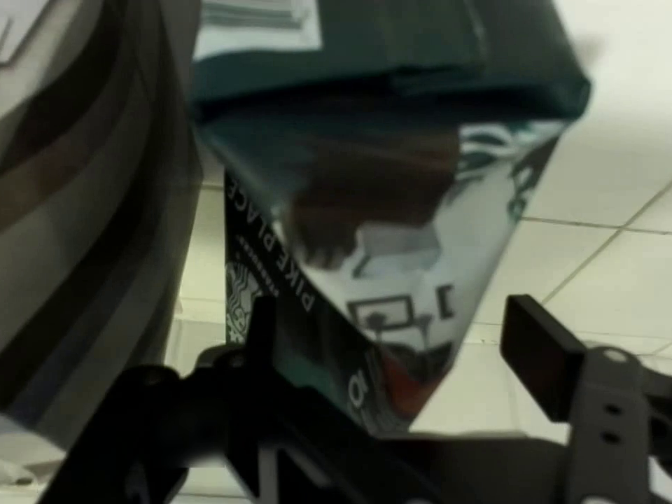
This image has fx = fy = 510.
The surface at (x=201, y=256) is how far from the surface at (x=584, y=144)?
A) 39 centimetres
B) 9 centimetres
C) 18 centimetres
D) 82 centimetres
C)
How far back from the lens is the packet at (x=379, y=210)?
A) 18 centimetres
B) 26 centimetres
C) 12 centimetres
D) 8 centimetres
D)
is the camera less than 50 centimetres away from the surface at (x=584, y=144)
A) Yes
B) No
A)
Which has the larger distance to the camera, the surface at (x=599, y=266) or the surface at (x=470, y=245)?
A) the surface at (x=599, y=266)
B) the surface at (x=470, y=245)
A)
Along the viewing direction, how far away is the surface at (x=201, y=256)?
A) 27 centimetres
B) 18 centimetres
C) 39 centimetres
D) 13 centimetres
A)
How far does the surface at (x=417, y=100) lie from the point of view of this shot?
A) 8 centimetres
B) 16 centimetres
A)
